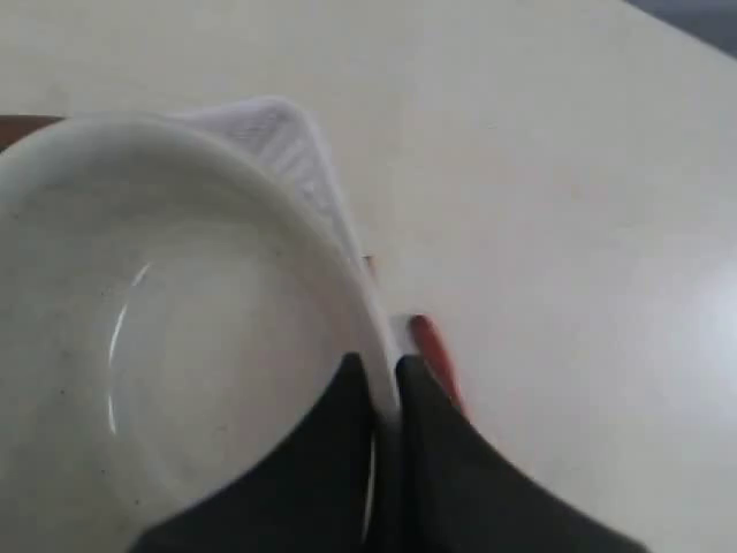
### Estimate the extra distance from the camera to the basket at pixel [289, 143] compared with the white speckled bowl at pixel [174, 324].
[a] 93 mm
[b] 175 mm
b

### Check whether the spot at pixel [104, 51] lies at a greater depth than the spot at pixel [424, 125].
[a] Yes
[b] No
b

### Is the spot at pixel [411, 472] farther from the camera than the spot at pixel [593, 160], or is it the other way around?
[a] the spot at pixel [593, 160]
[b] the spot at pixel [411, 472]
a

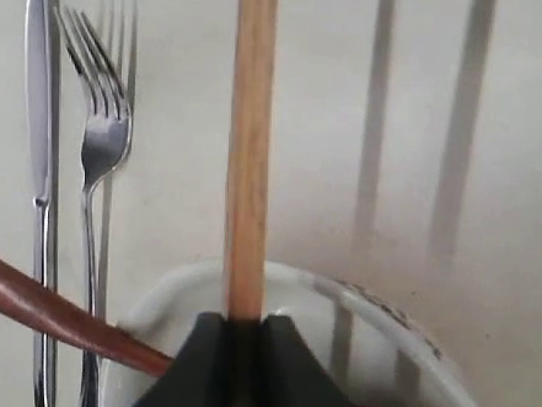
### Check whether the spot at pixel [328, 264] lies at a greater depth than the spot at pixel [284, 394].
[a] Yes
[b] No
a

### Is the spot at pixel [85, 97] farther from the camera than the spot at pixel [418, 43], or is it the other way around?
[a] the spot at pixel [85, 97]
[b] the spot at pixel [418, 43]
a

